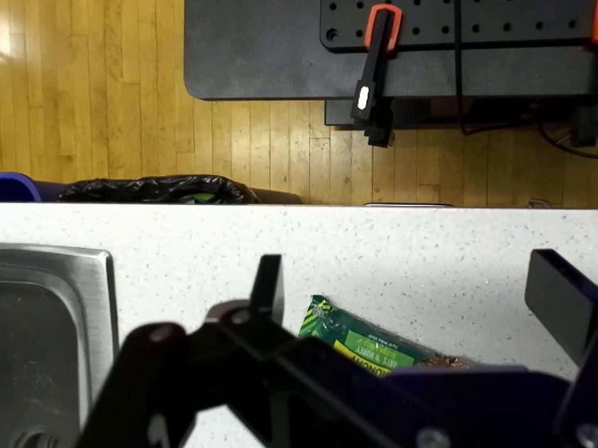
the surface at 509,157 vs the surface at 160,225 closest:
surface at 160,225
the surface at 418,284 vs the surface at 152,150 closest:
surface at 418,284
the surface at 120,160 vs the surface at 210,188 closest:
surface at 210,188
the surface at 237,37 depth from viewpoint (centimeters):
45.5
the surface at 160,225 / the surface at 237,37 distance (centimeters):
20.3
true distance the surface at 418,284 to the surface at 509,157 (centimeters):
89.6
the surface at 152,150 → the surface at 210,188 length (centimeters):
66.9
